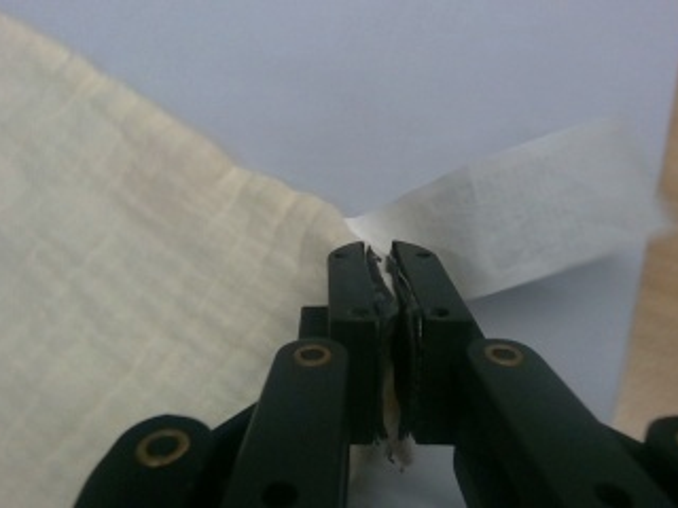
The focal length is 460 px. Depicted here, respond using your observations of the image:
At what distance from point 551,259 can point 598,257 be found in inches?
0.79

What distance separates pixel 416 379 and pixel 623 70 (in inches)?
5.83

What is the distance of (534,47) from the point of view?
165 millimetres

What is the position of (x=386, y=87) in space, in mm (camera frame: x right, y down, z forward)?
(16, -57, 157)

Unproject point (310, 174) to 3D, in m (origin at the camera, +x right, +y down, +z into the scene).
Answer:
(-0.009, -0.025, 0.143)

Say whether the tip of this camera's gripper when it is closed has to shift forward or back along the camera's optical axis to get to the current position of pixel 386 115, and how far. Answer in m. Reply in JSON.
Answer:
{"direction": "forward", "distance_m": 0.040}

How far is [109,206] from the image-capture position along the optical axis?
0.467ft

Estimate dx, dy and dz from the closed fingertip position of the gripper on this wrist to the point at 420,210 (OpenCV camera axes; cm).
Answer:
(1.3, -1.8, 0.8)

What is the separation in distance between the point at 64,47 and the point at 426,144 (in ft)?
0.45

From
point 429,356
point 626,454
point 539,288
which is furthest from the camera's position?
point 539,288

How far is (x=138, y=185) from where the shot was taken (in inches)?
5.70

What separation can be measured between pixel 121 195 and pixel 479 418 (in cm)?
12.5

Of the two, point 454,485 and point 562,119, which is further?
point 562,119

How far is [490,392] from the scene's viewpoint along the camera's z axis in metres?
0.06

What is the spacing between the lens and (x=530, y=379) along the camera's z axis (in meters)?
0.07

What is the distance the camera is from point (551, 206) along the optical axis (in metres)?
0.14

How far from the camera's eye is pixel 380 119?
151 mm

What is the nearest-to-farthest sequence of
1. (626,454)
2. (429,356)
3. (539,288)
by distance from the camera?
(626,454) < (429,356) < (539,288)

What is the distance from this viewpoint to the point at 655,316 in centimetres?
13.3

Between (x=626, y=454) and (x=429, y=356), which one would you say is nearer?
(x=626, y=454)

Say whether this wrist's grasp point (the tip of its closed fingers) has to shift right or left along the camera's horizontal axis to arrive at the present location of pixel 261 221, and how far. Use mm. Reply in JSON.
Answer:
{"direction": "left", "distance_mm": 30}

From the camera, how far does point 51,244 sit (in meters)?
0.14

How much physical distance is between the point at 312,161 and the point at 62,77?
9.9 centimetres

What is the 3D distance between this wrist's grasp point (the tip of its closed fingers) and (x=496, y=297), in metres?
0.03

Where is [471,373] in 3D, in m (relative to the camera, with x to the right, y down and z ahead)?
(0.020, 0.018, 0.069)

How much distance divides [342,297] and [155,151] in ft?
0.32
